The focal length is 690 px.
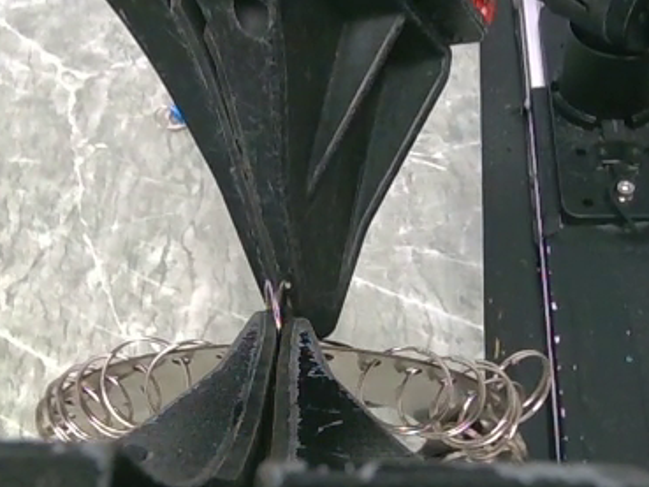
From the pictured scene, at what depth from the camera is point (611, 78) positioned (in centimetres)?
40.9

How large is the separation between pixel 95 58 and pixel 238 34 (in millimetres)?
492

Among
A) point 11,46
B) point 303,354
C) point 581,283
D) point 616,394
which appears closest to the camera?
point 303,354

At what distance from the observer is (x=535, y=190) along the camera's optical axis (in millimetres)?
432

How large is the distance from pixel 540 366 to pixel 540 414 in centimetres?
2.6

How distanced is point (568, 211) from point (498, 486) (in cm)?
40.0

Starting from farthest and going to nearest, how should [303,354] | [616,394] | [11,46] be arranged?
[11,46], [616,394], [303,354]

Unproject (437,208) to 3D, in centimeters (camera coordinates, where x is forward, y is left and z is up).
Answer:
(43.7, -7.1, 2.2)

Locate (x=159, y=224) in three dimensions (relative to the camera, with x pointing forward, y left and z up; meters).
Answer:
(0.462, 0.111, 0.013)

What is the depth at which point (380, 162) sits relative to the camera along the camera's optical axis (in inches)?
6.93

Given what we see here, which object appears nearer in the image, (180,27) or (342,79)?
(180,27)

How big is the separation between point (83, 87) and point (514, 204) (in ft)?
1.166

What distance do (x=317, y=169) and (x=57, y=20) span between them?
553 millimetres

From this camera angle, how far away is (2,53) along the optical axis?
603 mm

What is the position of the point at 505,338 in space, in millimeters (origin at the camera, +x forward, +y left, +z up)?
(381, -100, -52)

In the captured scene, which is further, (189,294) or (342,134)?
(189,294)

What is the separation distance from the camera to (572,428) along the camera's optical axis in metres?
0.346

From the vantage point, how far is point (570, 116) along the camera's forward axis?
445 millimetres

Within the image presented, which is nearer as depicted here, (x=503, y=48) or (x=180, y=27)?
(x=180, y=27)

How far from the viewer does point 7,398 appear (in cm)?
40.3

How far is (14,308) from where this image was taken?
1.443ft

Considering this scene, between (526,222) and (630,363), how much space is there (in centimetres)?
10.5

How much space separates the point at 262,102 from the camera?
0.141m
